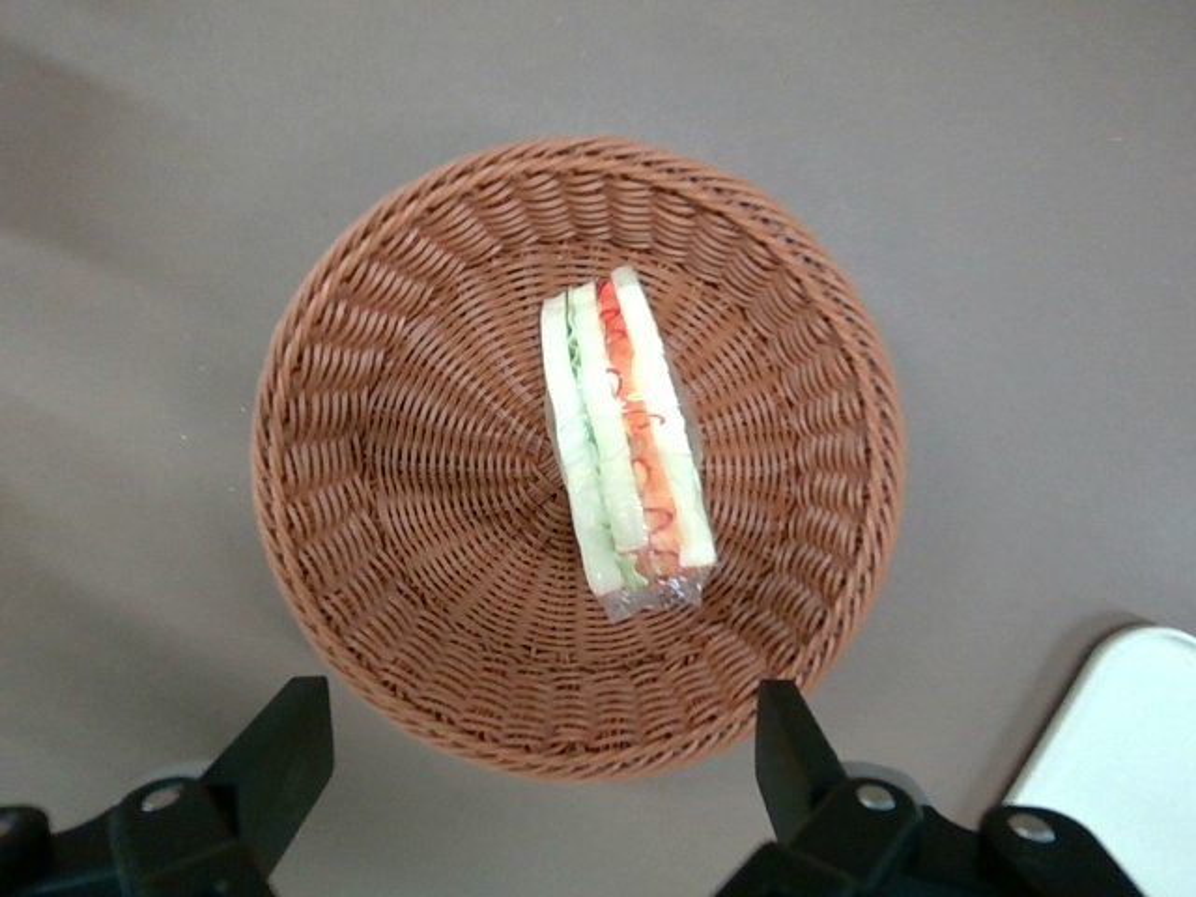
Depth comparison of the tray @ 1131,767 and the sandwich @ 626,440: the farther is the tray.
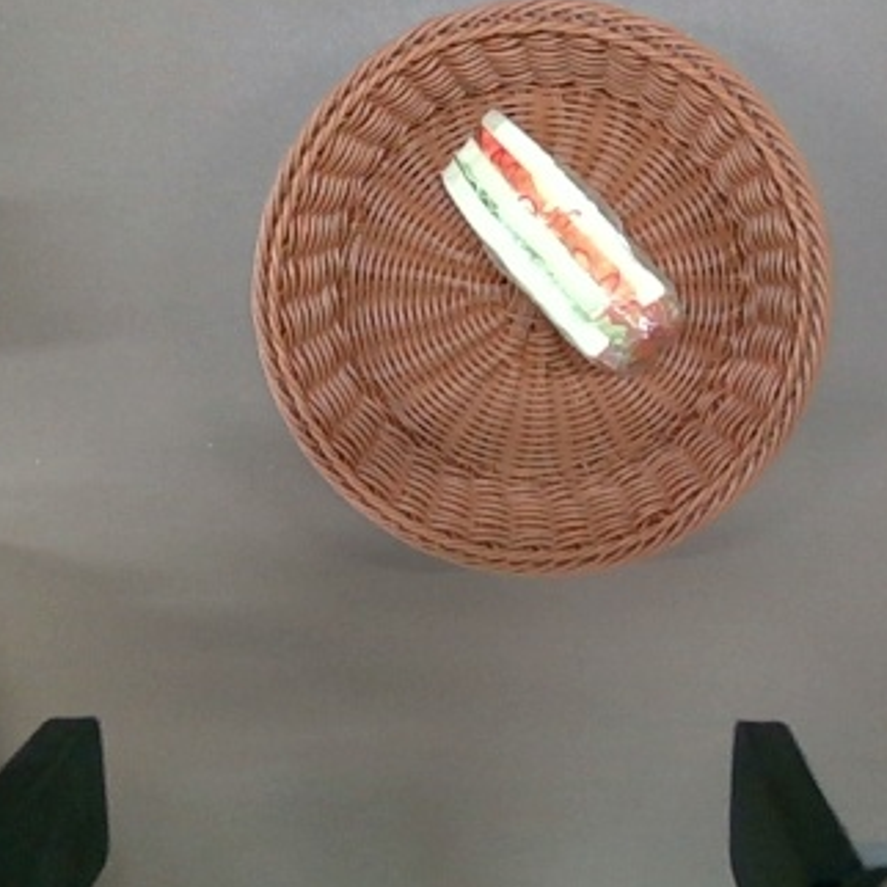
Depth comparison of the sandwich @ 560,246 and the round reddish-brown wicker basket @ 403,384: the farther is the round reddish-brown wicker basket.
